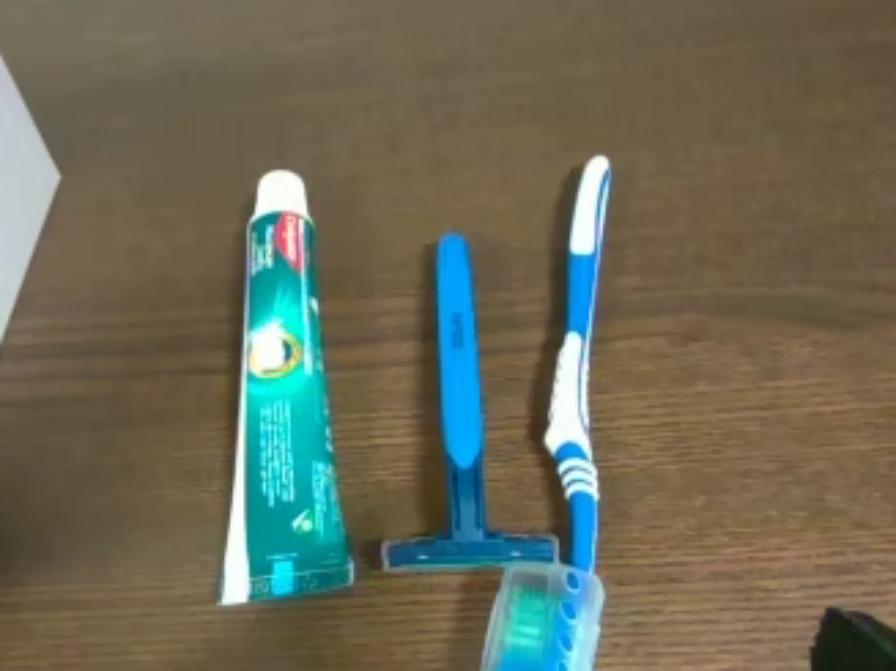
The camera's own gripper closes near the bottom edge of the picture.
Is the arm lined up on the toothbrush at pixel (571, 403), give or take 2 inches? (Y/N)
N.
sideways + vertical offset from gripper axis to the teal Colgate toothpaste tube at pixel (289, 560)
Left: 1.3 centimeters and down: 7.1 centimeters.
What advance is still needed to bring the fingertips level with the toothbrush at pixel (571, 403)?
14.1 centimeters.
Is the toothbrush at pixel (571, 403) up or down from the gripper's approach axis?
Down.
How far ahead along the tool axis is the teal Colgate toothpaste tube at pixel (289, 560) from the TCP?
10.8 centimeters.
